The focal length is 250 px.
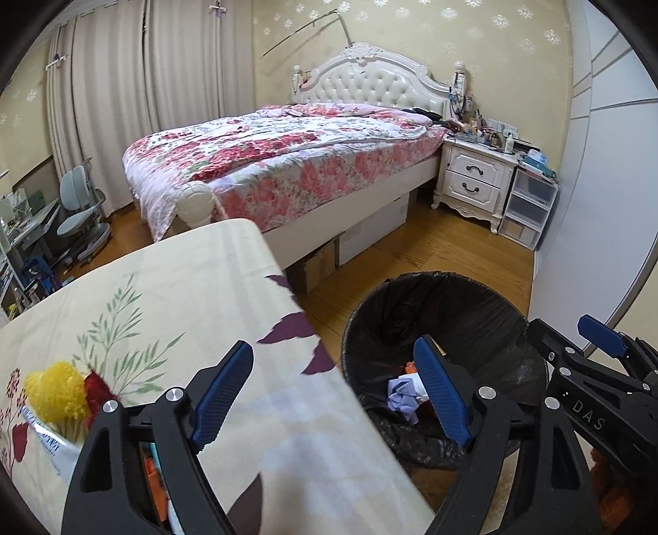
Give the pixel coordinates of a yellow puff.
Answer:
[56, 391]

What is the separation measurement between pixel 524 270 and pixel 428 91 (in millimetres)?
1541

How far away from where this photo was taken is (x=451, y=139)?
1.359m

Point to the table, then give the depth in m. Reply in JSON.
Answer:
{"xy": [165, 288], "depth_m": 0.233}

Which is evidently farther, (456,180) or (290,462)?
(456,180)

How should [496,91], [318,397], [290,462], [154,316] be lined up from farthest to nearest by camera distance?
1. [496,91]
2. [154,316]
3. [318,397]
4. [290,462]

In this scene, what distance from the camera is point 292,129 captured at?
93.4cm

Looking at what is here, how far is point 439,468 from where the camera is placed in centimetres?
15.6

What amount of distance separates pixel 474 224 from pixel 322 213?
4.234 feet

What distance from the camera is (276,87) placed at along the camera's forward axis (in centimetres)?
248.7

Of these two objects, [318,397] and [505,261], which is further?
[505,261]

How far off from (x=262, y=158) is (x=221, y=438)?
691 millimetres

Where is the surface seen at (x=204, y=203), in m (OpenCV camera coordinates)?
(-0.275, -0.158, 0.484)

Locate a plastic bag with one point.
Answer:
(49, 445)

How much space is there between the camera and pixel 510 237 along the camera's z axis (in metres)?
1.448

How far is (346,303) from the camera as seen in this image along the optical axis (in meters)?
1.067

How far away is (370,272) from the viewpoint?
1.222 m

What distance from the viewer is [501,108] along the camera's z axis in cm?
126.7

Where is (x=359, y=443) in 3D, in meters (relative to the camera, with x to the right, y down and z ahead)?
(0.018, 0.107, 0.136)

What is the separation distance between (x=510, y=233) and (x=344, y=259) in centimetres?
124.1
